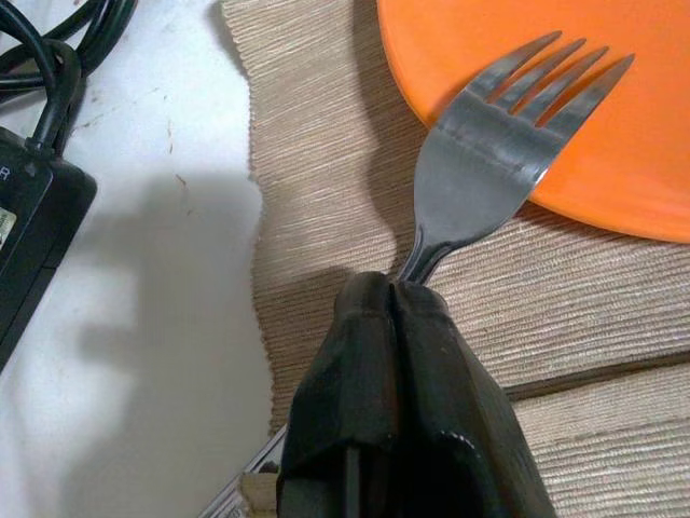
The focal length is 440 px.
- point-to-point distance the metal fork at (490, 173)–the surface at (673, 73): 5.4 cm.
- depth of the surface at (639, 172): 10.8 cm.
- distance the surface at (98, 471) to the surface at (548, 173): 18.5 cm.
- depth to the metal fork at (490, 173): 11.1 cm.
- far object the surface at (548, 173) vs the surface at (98, 471): The surface at (98, 471).
- 3D distance between the surface at (290, 142) and the surface at (639, 172): 11.0 cm.
